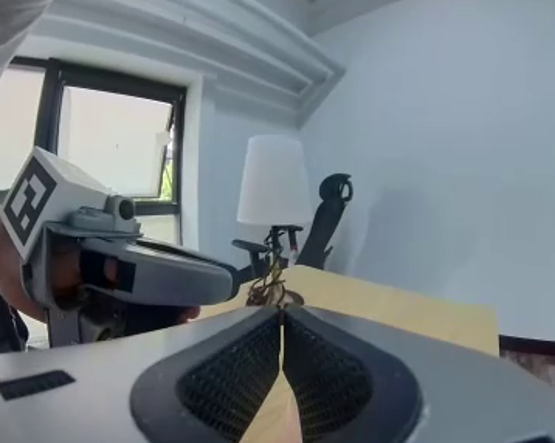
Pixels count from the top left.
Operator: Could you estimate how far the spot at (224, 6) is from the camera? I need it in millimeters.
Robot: 1021 millimeters
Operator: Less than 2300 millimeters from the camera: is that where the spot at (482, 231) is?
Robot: yes
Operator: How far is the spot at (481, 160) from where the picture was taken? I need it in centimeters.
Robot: 112 centimeters
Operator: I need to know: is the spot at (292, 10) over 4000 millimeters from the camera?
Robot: no
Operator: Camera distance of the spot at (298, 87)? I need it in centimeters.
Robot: 198 centimeters
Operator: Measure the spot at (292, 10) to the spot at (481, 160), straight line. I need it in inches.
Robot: 87 inches
